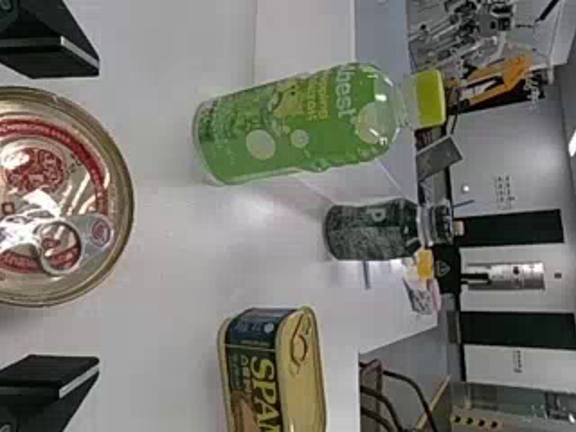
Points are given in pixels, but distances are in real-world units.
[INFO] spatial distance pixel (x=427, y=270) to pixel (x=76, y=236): 152.4 cm
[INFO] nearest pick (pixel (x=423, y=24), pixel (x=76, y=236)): pixel (x=76, y=236)
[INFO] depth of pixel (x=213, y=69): 28.6 cm
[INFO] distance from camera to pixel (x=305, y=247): 39.8 cm
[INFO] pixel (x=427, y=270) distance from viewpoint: 151.9 cm
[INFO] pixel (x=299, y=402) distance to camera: 25.5 cm
